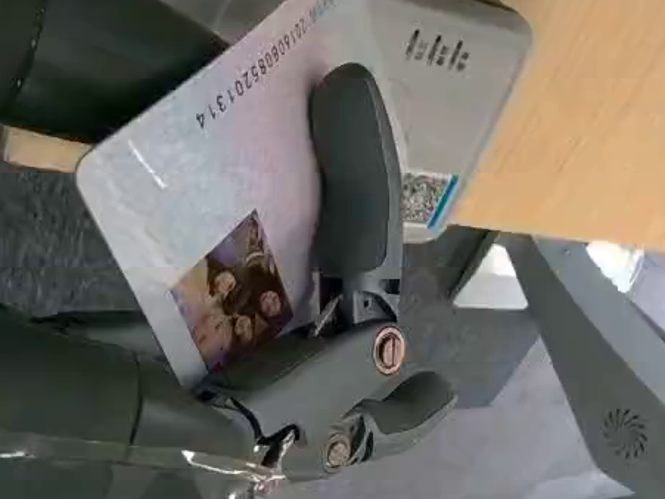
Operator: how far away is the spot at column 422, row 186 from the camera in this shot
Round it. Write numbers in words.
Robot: Nine inches.
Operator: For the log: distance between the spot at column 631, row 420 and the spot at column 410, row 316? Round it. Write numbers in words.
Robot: Twenty-two inches.
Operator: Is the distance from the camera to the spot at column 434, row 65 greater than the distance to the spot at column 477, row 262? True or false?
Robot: False.
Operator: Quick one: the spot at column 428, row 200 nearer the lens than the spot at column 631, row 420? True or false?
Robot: True.
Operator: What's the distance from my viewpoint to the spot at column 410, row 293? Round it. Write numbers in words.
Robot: Fifty-nine inches.
